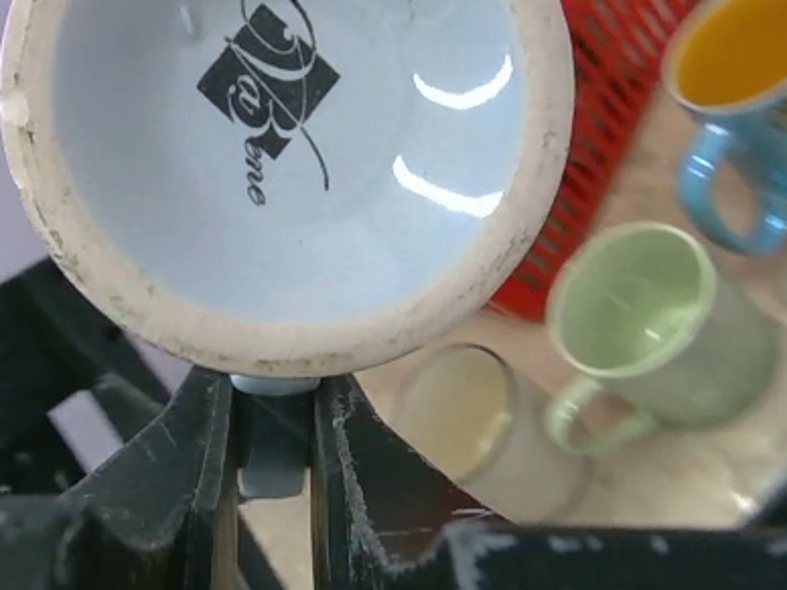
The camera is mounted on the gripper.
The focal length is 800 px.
[request] Suppose the handle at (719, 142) is dragged straight away from the white ceramic mug at (284, 65). Which way does it move in the camera's view, right or left?
[reply] right
[request] First claim: the handle is closer to the camera than the white ceramic mug at (284, 65). Second claim: the white ceramic mug at (284, 65) is closer to the camera than the handle. Which should be accepted, the second claim or the first claim?
[reply] the second claim
[request] In the camera image, which way should you not move to go from the handle toward the white ceramic mug at (284, 65), right or left?
[reply] right
[request] Scanning upward from the bottom edge of the image, which of the green mug at (650, 321) or the handle do you hit last?
[reply] the handle
